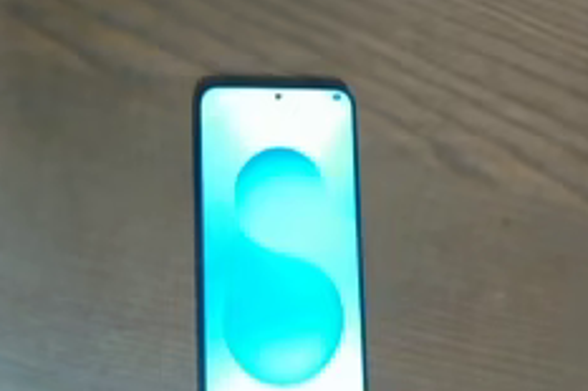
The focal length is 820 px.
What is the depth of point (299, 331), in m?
0.354
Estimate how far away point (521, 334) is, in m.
0.398
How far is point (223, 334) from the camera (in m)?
0.345
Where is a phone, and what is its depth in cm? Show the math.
Pixel: (276, 122)
Opposite edges: (197, 268), (358, 262)
Apparent size = √((358 - 197)² + (268 - 262)²) = 161 px
Physical size ≈ 7.3 cm
Distance = focal length · physical size / apparent size = 820 · 7.3 / 161 = 37.2 cm
